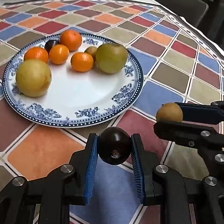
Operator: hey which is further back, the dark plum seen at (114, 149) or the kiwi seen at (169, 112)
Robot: kiwi
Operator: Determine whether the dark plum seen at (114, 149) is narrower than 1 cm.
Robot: nope
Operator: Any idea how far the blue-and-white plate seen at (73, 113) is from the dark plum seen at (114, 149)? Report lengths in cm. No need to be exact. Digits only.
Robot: 9
